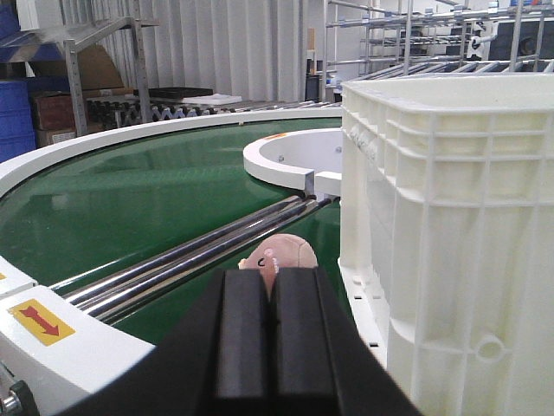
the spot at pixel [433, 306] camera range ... 25.1 cm
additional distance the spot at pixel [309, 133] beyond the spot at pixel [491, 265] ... 103.7 cm
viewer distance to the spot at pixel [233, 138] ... 142.8 cm
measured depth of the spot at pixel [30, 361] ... 34.1 cm
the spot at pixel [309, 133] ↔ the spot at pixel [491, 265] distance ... 105.7 cm
